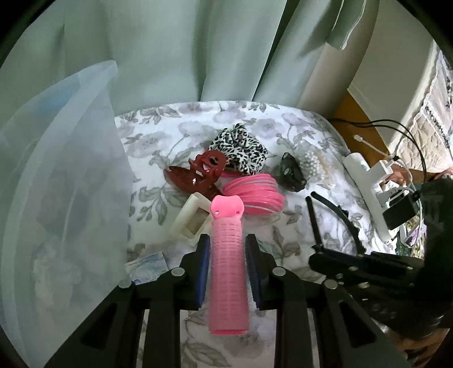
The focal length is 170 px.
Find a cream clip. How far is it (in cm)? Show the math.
Location: (189, 217)
Opposite edges: (183, 241), (208, 199)
Apparent size = √((208 - 183)² + (241 - 199)²) = 49 px
Physical size ≈ 5.5 cm
Depth = focal length × physical size / apparent size = 170 × 5.5 / 49 = 19.1 cm
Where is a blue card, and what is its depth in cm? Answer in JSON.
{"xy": [147, 266], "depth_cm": 15.2}
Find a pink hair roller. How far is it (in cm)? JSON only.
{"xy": [228, 263], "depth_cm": 10.6}
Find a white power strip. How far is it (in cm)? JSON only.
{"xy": [368, 186], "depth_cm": 24.0}
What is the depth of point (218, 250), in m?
0.11
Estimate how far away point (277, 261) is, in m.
0.19
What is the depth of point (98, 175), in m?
0.12
